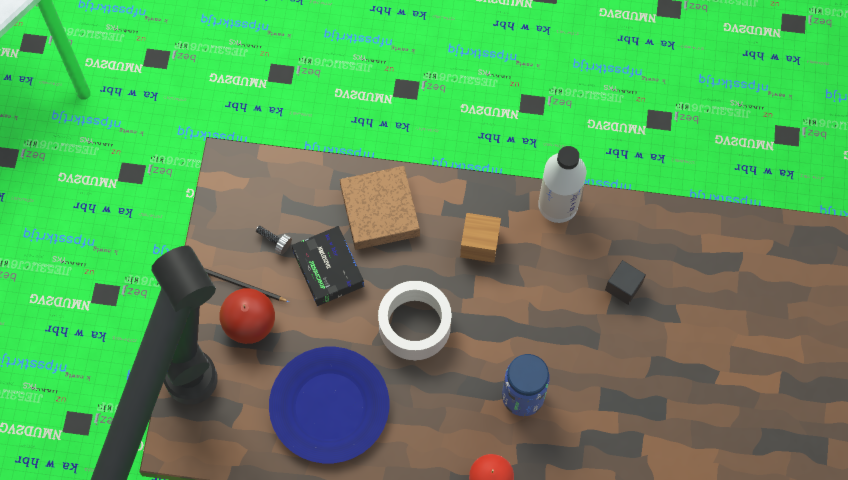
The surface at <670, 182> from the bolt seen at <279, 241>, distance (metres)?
Roughly 1.25 m.
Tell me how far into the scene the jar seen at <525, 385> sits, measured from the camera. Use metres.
Close to 2.14 m.
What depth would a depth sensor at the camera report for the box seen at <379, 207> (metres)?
It's about 2.33 m away.
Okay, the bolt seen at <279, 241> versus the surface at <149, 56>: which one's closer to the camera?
That's the bolt seen at <279, 241>.
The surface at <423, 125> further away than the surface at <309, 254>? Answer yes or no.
yes
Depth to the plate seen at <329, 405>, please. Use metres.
The plate seen at <329, 405> sits about 2.25 m away.
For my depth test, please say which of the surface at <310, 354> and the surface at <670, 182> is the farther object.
The surface at <670, 182> is the farther one.
